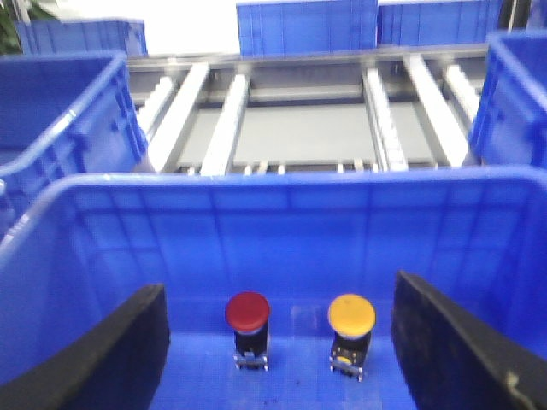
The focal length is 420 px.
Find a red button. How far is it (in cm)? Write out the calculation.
Pixel: (248, 309)
Edges: (226, 311), (269, 311)
Size in the image = 269 − 226 = 43 px
Actual size ≈ 3.8 cm
Distance = focal length × actual size ÷ size in the image = 420 × 3.8 ÷ 43 = 37.1 cm
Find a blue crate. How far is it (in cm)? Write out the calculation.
Pixel: (327, 26)
Edges: (239, 31), (376, 24)
Size in the image = √((376 − 239)² + (31 − 24)²) = 137 px
Actual size ≈ 42.8 cm
Distance = focal length × actual size ÷ size in the image = 420 × 42.8 ÷ 137 = 131.2 cm
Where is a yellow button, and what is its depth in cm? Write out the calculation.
Pixel: (352, 315)
Edges: (335, 299), (368, 332)
Size in the image = √((368 − 335)² + (332 − 299)²) = 47 px
Actual size ≈ 3.7 cm
Distance = focal length × actual size ÷ size in the image = 420 × 3.7 ÷ 47 = 33.1 cm
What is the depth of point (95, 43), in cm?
173.2
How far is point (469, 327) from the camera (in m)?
0.085
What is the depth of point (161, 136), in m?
0.746
